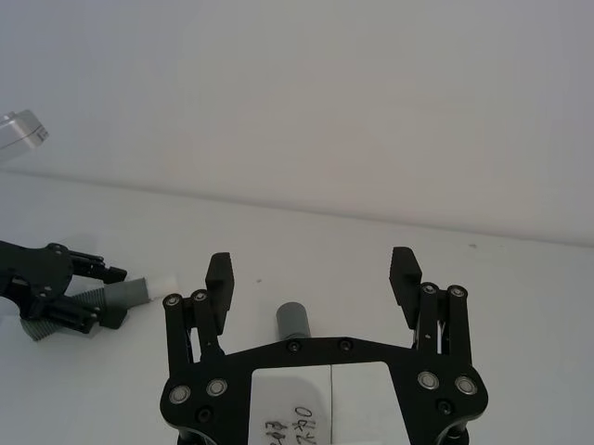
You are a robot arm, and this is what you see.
1. Say the depth of the spot at pixel (446, 124).
It's 41.9 centimetres away.
2. How far away does the spot at pixel (103, 338) sit from the point where this was shot?
Depth: 32.7 centimetres.
3. What is the depth value of the spot at pixel (387, 355)?
11.5 centimetres or so.
4. Which one's nearer, the spot at pixel (504, 400) or the spot at pixel (73, 259)?
The spot at pixel (504, 400) is nearer.
5. Guess how far the spot at pixel (513, 385) is from the lens.
30.4 centimetres.
6. What's the distance from my viewpoint to the spot at pixel (490, 372)?
I'd estimate 31.3 centimetres.
7. Could you tell me how far apart the spot at pixel (387, 355) and the spot at pixel (446, 124) really are?
Estimated: 37.0 centimetres.
